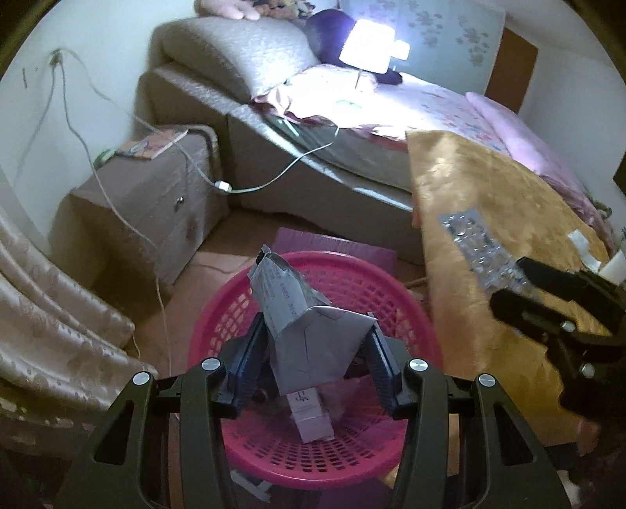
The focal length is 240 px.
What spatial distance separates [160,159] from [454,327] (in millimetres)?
778

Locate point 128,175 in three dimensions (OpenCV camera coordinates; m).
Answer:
(-0.534, -0.248, 0.518)

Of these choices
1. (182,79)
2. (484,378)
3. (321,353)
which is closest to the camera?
(484,378)

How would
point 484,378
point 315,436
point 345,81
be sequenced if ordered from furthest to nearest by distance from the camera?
point 345,81
point 315,436
point 484,378

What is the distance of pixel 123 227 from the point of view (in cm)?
47.5

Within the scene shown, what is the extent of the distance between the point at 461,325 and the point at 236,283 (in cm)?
19.2

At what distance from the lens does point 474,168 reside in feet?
0.884

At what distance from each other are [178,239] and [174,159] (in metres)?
0.272

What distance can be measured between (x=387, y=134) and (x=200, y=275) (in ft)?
2.670

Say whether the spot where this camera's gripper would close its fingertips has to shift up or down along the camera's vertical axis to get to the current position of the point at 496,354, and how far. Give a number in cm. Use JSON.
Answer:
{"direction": "down", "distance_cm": 3.1}

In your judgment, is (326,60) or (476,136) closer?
(476,136)

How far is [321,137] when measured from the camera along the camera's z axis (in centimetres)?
72.3

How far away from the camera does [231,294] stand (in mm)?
205

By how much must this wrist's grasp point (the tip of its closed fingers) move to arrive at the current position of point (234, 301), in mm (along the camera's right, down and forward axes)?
(-70, 2, 79)

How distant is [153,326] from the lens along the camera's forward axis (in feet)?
2.252

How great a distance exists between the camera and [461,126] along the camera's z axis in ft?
2.751

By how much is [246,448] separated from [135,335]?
2.558ft

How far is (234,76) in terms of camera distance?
2.068 ft

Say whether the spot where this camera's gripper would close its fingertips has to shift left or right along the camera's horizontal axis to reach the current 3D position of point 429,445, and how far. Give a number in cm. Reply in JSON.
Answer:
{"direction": "right", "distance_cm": 2.9}

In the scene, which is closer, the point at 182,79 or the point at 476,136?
the point at 182,79

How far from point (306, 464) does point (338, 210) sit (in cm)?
79.2

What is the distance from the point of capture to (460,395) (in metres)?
0.062

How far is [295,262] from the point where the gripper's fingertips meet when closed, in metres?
0.106

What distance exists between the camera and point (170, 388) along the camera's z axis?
66 millimetres

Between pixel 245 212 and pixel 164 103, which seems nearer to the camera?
pixel 164 103

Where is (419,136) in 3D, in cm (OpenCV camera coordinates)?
(18.2, -21.3, 34.5)

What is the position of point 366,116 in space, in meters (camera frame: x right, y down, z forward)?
(0.184, -0.501, 0.717)
